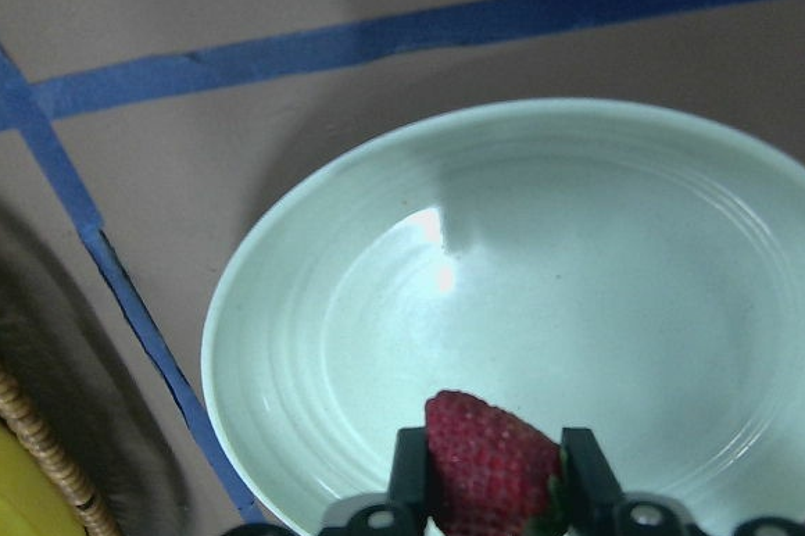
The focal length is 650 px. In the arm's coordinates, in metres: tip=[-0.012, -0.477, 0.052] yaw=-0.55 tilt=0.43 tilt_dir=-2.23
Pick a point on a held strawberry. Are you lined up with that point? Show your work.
Held strawberry: at (485, 492)
Going straight down, the gripper lands at: (497, 463)
Error right in the picture ≈ -0.002 m
Error up in the picture ≈ 0.015 m, after correcting for the viewing angle (in raw pixels, the point is below the landing spot)
Picture right, in the arm's axes = (cos(yaw), sin(yaw)) = (cos(-0.55), sin(-0.55)) = (0.853, -0.523)
Picture up, in the arm's axes = (-sin(yaw), cos(yaw)) = (0.523, 0.853)
Move = error right × picture right + error up × picture up = -0.002 × (0.853, -0.523) + 0.015 × (0.523, 0.853) = (0.006, 0.014) m
Goal = tip + move = (-0.012, -0.477) + (0.006, 0.014) = (-0.006, -0.463) m
Length of the move = √(0.006² + 0.014²) = 0.015 m
Lined up (within 0.02 m)? 0.015 < 0.02, so yes
